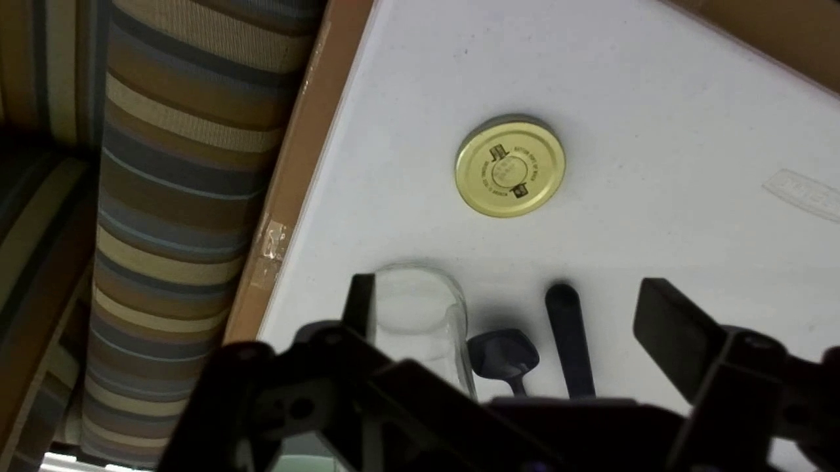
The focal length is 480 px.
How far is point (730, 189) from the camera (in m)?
0.32
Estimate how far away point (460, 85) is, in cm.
27.5
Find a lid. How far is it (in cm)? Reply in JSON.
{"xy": [512, 158], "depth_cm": 29.5}
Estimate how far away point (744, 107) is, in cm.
28.4
